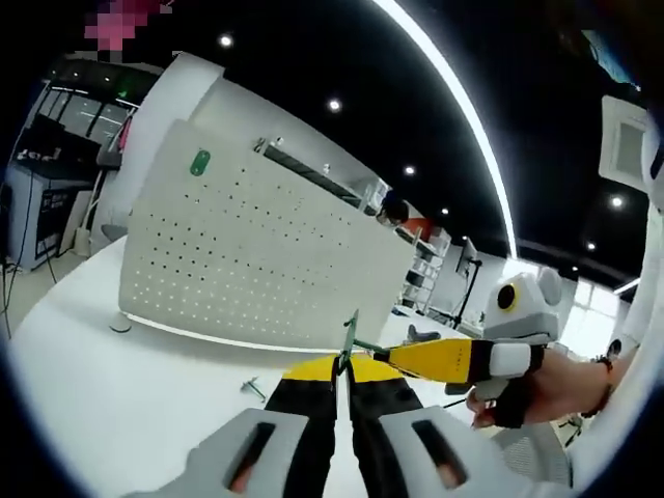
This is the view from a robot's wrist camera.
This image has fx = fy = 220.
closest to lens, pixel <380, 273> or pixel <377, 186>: Pixel <380, 273>
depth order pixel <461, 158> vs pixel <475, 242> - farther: Pixel <475, 242>
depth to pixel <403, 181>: 4.0 m
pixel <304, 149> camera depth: 2.9 m
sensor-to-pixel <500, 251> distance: 4.5 m
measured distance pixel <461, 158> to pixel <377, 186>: 1.4 m
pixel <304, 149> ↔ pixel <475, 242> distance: 4.8 m
